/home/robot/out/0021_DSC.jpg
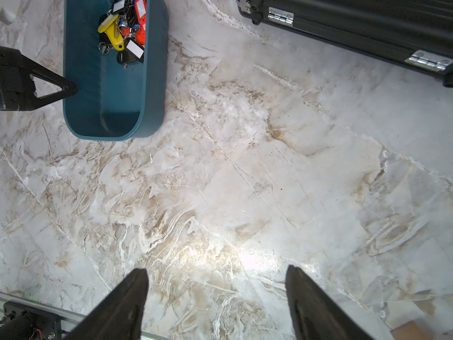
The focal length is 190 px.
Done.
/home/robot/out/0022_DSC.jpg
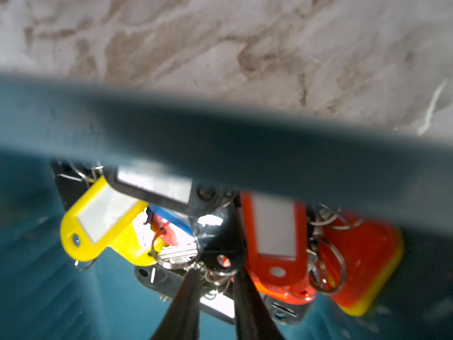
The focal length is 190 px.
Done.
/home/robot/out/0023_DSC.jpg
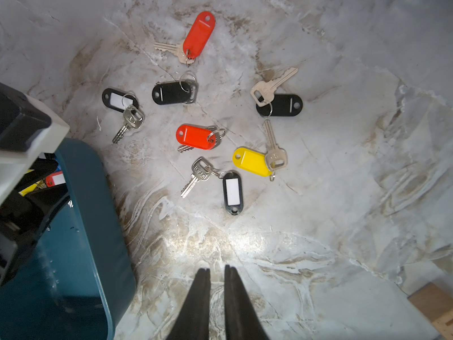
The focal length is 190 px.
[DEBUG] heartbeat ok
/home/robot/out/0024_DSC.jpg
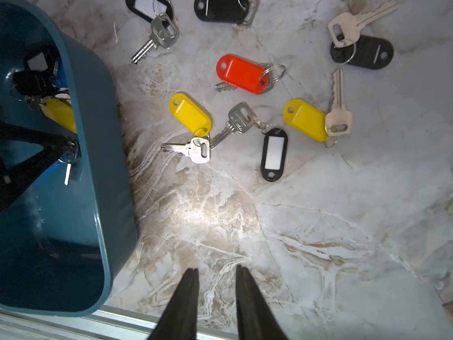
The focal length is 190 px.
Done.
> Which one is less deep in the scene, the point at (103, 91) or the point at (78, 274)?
the point at (103, 91)
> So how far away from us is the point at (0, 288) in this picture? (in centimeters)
18.4 centimeters
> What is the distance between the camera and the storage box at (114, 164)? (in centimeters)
17.4 centimeters
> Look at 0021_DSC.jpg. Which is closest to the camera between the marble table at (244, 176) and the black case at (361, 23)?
the black case
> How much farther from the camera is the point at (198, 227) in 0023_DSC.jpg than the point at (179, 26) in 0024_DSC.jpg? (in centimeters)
6.4 centimeters
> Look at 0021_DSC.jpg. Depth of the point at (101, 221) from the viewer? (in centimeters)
37.0 centimeters
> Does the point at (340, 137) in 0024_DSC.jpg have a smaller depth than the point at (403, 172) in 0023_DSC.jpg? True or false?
true
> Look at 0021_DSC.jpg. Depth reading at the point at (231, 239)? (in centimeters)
30.1 centimeters
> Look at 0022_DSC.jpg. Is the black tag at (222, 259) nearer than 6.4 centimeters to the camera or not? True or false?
false
